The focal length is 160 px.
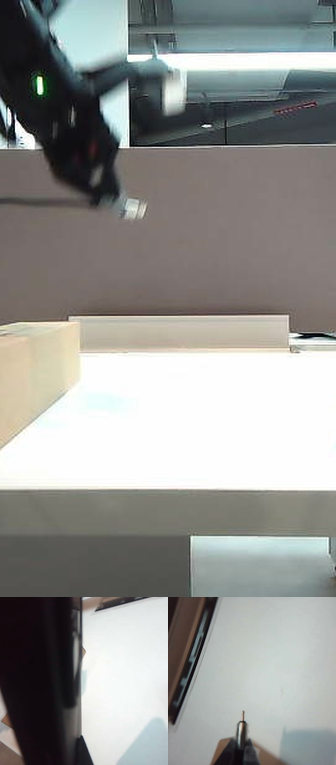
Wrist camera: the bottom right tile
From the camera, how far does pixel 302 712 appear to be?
0.26 meters

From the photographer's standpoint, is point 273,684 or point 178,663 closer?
point 273,684

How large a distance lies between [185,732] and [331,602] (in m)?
0.42

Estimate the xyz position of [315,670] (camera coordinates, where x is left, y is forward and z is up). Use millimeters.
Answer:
(-104, 258, 18)

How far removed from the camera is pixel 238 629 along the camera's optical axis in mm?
375

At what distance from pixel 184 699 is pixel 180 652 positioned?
150 mm

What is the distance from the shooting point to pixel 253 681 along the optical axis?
12.80 inches

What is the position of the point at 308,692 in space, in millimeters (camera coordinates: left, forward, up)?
(-92, 259, -19)

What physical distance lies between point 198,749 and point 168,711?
0.571ft

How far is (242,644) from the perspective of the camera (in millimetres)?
362

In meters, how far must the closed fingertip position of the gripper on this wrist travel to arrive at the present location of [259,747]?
0.21

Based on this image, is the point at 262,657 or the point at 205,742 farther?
the point at 205,742

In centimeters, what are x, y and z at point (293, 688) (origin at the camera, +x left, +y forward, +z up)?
(-7.3, 27.4, -1.2)

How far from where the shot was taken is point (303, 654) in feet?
0.90

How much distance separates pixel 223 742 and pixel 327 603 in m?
0.28

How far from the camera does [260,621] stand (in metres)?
0.34

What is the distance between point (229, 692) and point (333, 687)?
0.694 ft

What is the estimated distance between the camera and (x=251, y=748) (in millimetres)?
86

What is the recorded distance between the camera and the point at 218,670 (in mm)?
390

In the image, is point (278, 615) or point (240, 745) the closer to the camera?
point (240, 745)

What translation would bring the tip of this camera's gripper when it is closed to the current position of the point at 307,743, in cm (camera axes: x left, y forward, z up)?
(-9.4, 15.1, -5.8)

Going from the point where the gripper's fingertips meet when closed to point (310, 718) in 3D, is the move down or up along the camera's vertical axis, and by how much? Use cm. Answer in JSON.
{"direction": "down", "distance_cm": 2.2}

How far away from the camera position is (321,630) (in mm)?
262

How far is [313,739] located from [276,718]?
2.63 inches

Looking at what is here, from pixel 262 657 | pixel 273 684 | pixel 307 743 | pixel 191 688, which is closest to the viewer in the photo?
pixel 307 743

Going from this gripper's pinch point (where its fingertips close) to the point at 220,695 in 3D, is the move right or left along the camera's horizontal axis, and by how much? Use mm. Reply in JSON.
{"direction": "left", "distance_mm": 67}

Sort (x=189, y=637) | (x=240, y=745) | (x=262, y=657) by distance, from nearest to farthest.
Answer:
(x=240, y=745)
(x=262, y=657)
(x=189, y=637)
